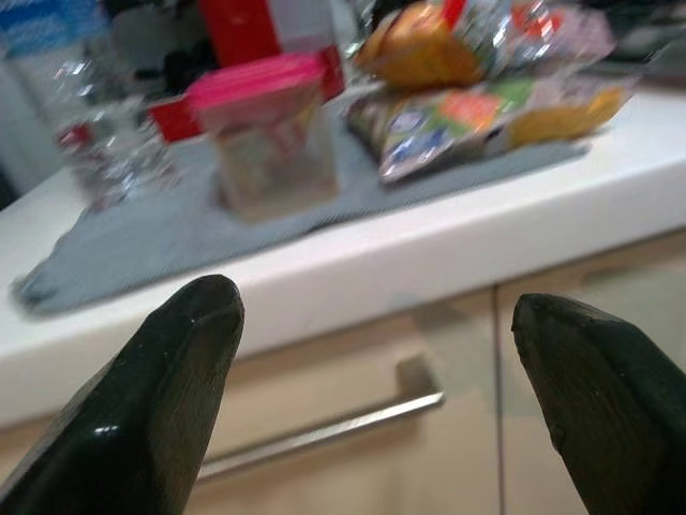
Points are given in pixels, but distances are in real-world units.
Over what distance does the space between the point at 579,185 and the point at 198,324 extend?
179 millimetres

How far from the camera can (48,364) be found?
17.8 centimetres

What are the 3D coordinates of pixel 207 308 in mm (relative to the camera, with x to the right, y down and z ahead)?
(-26, 10, 82)

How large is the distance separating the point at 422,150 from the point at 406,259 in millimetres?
56

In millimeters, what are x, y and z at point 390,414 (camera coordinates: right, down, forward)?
(22, 81, 220)

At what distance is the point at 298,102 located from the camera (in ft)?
0.64

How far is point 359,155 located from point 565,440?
0.647 ft

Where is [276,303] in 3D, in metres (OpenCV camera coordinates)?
(-0.030, 0.020, 0.185)

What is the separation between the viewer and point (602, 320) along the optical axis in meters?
0.08

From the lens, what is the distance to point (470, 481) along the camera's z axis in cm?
30.0

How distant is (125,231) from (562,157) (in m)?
0.23

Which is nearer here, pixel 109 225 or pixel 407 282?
pixel 407 282

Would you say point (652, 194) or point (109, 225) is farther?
point (109, 225)

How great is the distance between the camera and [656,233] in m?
0.20

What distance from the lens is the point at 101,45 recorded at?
25.9 cm

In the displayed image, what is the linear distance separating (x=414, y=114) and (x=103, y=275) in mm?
169

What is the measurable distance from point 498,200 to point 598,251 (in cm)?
5.7

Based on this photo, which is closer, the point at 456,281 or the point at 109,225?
the point at 456,281

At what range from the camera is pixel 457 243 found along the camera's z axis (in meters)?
0.19

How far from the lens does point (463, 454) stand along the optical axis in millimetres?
281

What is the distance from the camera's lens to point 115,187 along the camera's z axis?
282mm
